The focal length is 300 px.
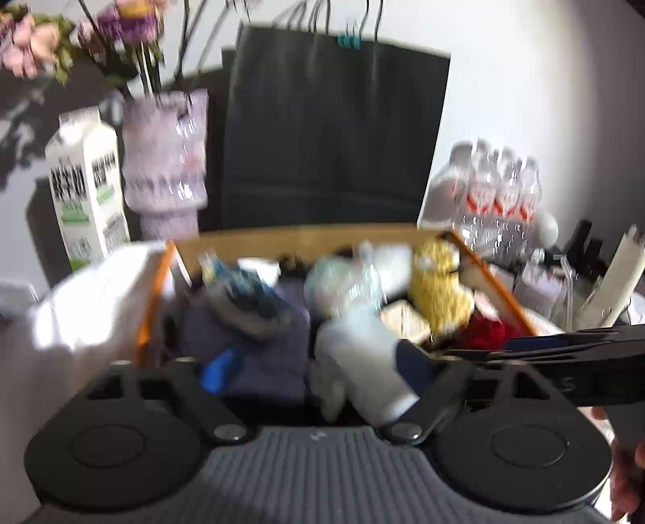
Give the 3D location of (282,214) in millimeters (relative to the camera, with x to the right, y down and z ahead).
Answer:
(-46, -68, 364)

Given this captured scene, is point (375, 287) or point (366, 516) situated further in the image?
point (375, 287)

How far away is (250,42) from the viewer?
255mm

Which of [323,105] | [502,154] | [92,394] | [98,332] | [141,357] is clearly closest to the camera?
[92,394]

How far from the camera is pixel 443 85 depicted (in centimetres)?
28.4

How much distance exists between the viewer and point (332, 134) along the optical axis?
325 mm

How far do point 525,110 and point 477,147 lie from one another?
0.456ft

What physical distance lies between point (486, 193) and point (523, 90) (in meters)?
0.221

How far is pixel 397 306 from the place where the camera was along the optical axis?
279mm

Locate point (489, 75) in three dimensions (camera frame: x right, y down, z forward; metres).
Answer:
(0.285, -0.325, 0.367)

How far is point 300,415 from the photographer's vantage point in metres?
0.181

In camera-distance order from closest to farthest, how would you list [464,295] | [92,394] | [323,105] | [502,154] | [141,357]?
[92,394], [141,357], [464,295], [323,105], [502,154]

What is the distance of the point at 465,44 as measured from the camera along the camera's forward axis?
33.9 centimetres

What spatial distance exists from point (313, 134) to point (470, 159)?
295 mm

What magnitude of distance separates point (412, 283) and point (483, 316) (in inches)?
3.08

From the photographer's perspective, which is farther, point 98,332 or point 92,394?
point 98,332

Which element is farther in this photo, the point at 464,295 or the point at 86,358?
the point at 464,295

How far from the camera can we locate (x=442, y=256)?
0.929ft

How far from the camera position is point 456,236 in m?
0.333

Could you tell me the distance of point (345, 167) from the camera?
0.345m

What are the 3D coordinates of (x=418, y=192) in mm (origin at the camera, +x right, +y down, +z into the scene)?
(125, -97, 360)

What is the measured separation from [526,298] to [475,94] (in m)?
0.336

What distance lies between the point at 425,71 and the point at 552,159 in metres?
0.399
